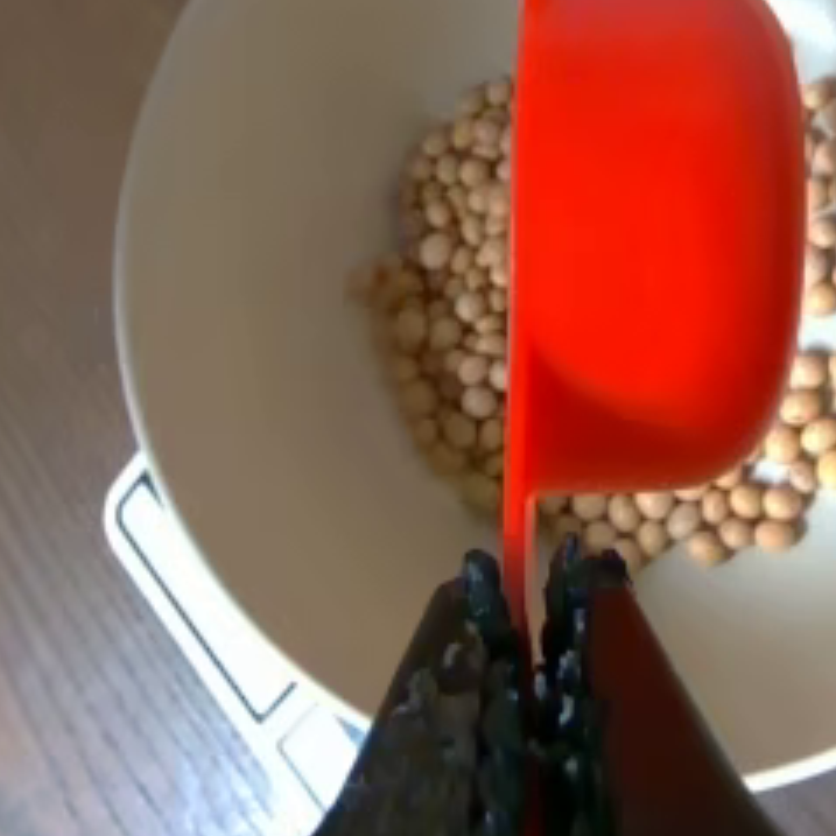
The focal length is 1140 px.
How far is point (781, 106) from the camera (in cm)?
10.8
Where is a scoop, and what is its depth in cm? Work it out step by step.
Location: (662, 127)
Opposite edges: (513, 287), (796, 296)
Size in pixels = √((796 − 513)² + (296 − 287)²) = 283 px
Physical size ≈ 2.7 cm
Depth = focal length × physical size ÷ size in pixels = 1140 × 2.7 ÷ 283 = 10.9 cm
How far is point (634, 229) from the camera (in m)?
0.099
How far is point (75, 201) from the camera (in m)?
0.336
